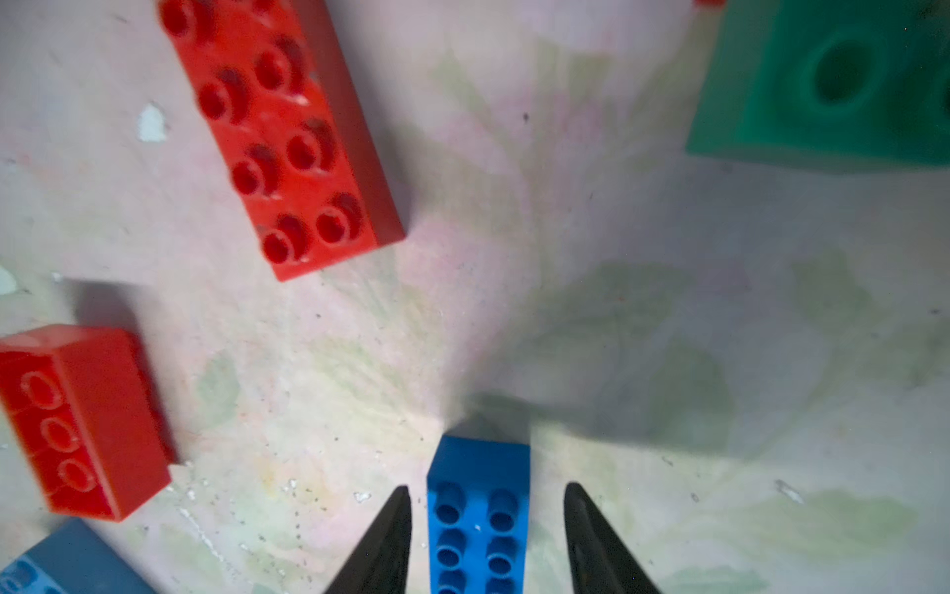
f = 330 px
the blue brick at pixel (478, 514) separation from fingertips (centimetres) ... 0.8
